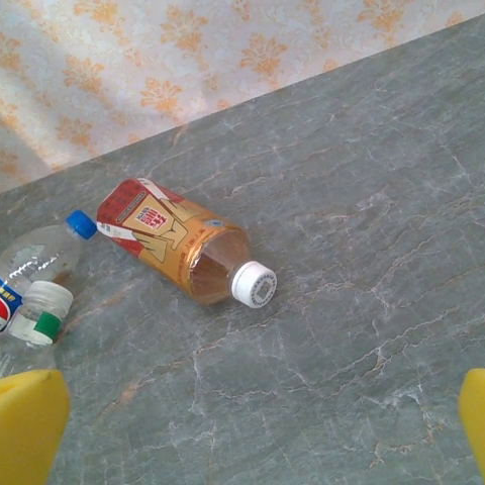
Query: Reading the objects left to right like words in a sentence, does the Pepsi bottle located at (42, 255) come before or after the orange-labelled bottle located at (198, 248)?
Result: before
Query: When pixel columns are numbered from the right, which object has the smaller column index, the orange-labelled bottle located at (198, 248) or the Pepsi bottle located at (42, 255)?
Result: the orange-labelled bottle
